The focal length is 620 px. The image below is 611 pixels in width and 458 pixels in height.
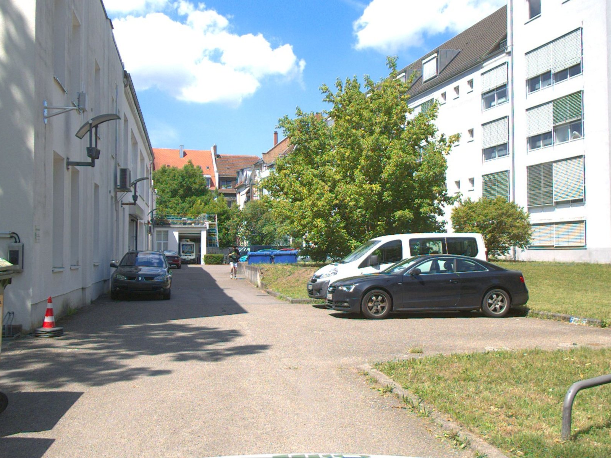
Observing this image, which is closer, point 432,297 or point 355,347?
point 355,347

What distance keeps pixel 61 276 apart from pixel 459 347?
8.17 m

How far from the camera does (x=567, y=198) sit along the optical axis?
1258 inches

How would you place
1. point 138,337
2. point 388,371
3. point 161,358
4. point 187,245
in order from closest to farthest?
point 388,371 < point 161,358 < point 138,337 < point 187,245

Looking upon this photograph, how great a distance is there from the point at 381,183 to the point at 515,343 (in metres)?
16.3

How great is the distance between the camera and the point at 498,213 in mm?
30407

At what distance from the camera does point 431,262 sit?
13.9 m

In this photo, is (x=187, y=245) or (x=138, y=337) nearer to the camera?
(x=138, y=337)

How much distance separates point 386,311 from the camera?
13.4 metres

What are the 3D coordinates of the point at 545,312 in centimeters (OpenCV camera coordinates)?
(543, 181, 1411)

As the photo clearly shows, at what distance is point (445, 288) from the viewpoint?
44.4ft

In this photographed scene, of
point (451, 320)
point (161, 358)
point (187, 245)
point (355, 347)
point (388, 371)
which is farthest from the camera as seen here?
point (187, 245)

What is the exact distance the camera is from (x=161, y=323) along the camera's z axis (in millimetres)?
12477

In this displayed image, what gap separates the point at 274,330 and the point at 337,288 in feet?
8.82

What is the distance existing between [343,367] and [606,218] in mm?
26028

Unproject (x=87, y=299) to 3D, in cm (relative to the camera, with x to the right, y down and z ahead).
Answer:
(-560, 172, 1568)

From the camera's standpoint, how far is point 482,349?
909 cm

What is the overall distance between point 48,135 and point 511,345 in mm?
8811

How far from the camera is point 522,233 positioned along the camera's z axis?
99.3 feet

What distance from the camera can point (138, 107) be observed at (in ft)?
103

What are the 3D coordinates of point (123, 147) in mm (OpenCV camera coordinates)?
(-7664, -3285, 25724)

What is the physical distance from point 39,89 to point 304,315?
746cm
